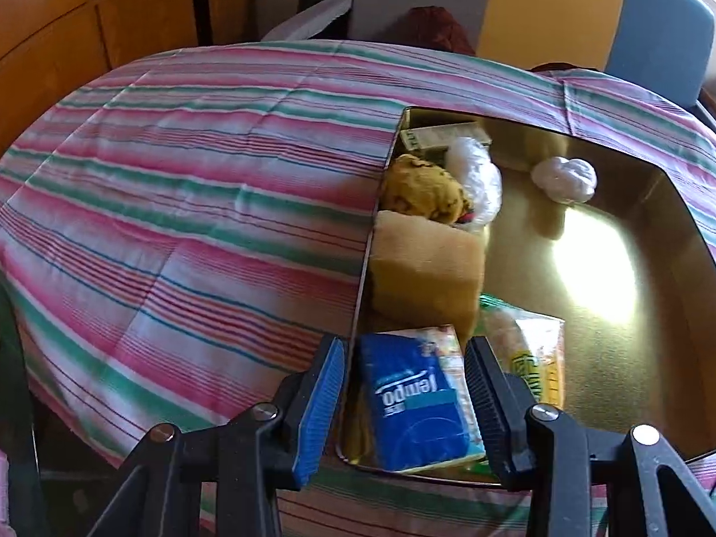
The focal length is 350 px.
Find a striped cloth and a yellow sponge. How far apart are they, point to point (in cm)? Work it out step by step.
Striped cloth: pixel (174, 232), depth ≈ 24.0 cm
Yellow sponge: pixel (425, 265), depth ≈ 17.8 cm
Gap in the image plane ≈ 19.7 cm
Depth gap = 24.0 − 17.8 = 6.2 cm
Straight-line distance = √(gap in the image plane² + depth gap²) = √(19.7² + 6.2²) = 20.7 cm
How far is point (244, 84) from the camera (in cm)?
39.4
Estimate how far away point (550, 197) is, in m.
0.28
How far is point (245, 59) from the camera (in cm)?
44.5
